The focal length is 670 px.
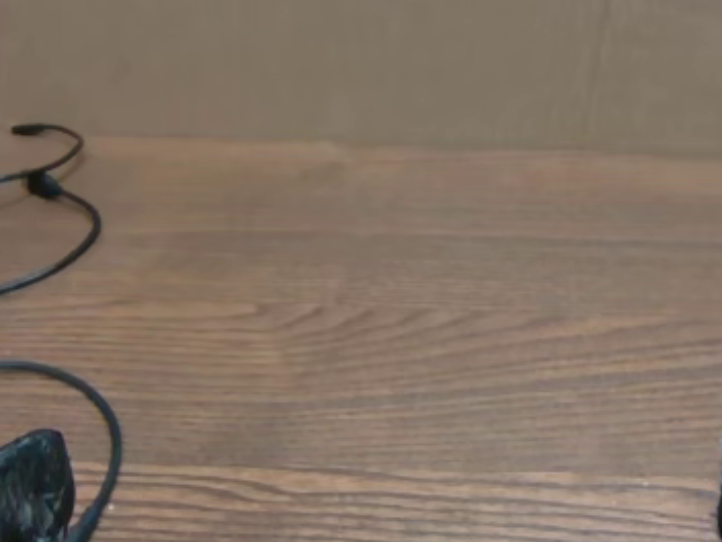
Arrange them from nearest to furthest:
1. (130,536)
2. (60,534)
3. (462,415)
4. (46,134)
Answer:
(60,534), (130,536), (462,415), (46,134)

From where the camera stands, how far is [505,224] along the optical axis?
489 mm

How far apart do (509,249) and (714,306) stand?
0.444ft

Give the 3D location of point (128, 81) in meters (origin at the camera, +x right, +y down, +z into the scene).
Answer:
(-0.209, -0.172, 0.608)

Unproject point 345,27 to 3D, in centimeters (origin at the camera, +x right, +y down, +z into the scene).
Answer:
(-1.3, -20.9, 56.5)

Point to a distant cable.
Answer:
(50, 185)

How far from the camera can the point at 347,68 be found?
585 millimetres

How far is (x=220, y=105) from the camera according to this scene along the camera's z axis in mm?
612

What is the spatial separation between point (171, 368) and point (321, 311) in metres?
0.09

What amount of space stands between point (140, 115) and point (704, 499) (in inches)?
21.54

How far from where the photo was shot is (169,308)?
406 millimetres

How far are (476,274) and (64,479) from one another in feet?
1.17

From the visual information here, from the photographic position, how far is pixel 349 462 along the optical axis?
309 millimetres

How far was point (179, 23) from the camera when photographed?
57.5 cm

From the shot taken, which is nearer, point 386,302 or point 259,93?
point 386,302

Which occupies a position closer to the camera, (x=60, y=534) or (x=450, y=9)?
(x=60, y=534)

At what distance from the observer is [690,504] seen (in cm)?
28.5

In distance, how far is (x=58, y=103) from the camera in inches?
24.62
